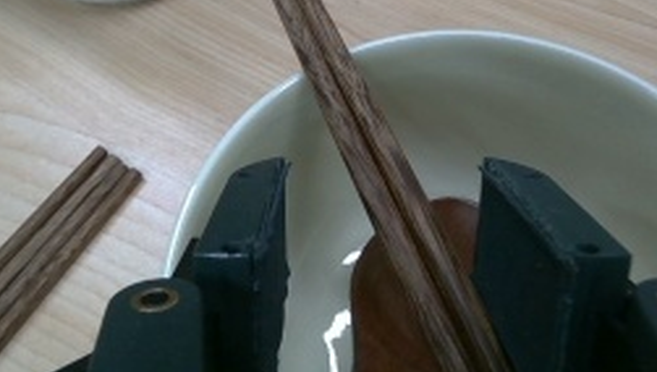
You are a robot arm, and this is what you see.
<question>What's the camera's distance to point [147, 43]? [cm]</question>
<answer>Depth: 22.5 cm.</answer>
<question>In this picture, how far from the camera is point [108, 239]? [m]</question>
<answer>Maybe 0.188 m.</answer>
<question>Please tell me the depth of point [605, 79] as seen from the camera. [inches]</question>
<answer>5.0 in, roughly.</answer>
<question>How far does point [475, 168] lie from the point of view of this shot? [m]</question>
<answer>The camera is 0.160 m from point [475, 168].</answer>
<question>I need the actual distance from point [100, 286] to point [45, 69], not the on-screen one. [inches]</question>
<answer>Somewhere around 3.8 in.</answer>
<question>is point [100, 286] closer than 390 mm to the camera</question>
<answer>yes</answer>
